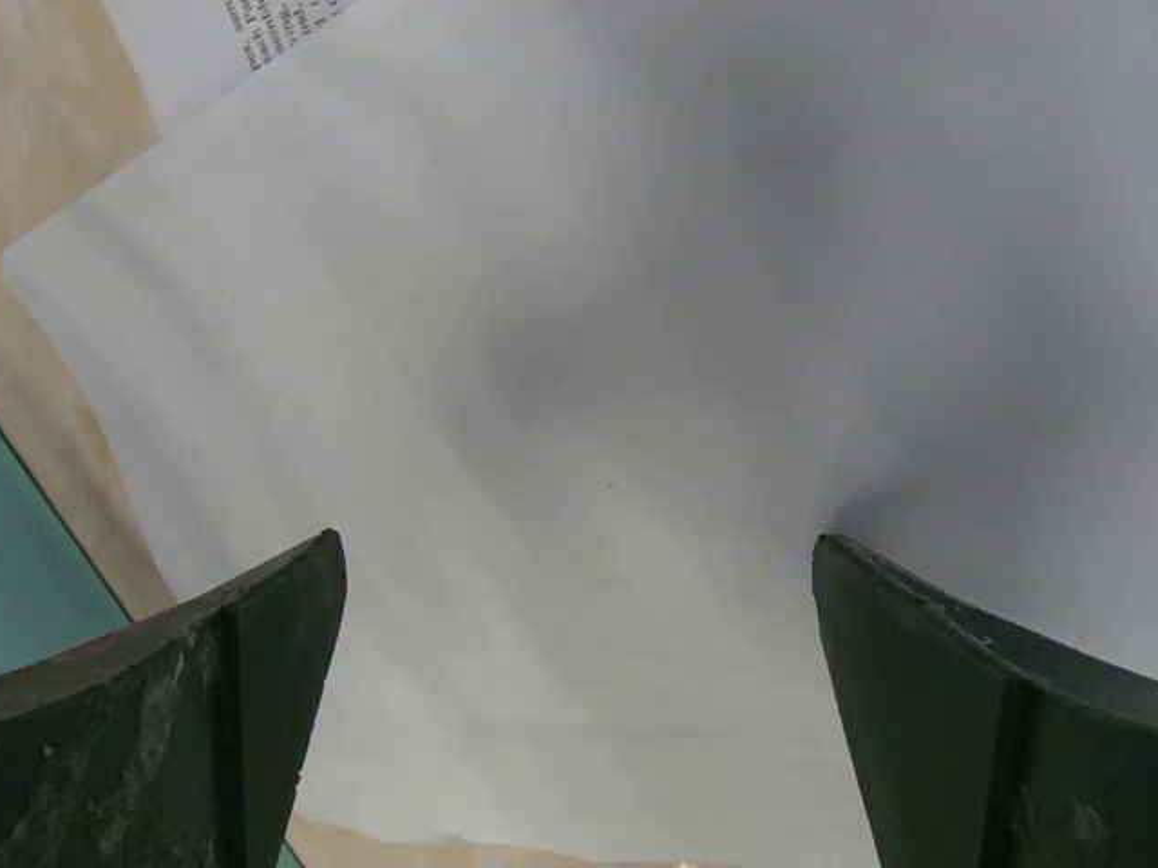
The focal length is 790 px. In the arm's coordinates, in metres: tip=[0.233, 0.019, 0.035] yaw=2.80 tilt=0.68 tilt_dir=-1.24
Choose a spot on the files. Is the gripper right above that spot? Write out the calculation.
Files: pixel (701, 362)
Spot straight below the gripper: (626, 501)
Gap right in the image ≈ 0.015 m
Gap up in the image ≈ 0.033 m
Image right, in the arm's axes = (cos(yaw), sin(yaw)) = (cos(2.80), sin(2.80)) = (-0.942, 0.335)
Image up, in the arm's axes = (-sin(yaw), cos(yaw)) = (-0.335, -0.942)
Move = gap right × image right + gap up × image up = 0.015 × (-0.942, 0.335) + 0.033 × (-0.335, -0.942) = (-0.025, -0.026) m
Target = tip + move = (0.233, 0.019) + (-0.025, -0.026) = (0.208, -0.007) m
Distance to move = √((-0.025)² + (-0.026)²) = 0.036 m
Lined up (within 0.02 m)? 0.036 ≥ 0.02, so no
